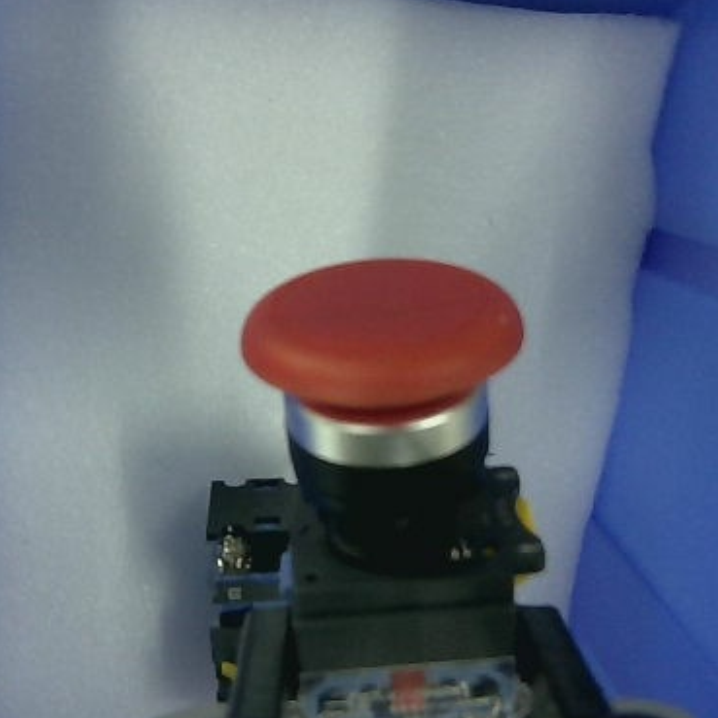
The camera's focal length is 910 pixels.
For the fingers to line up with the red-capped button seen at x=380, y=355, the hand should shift 0.005 m left.
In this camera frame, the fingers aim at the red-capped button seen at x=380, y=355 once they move up.
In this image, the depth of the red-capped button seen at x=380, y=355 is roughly 0.135 m.
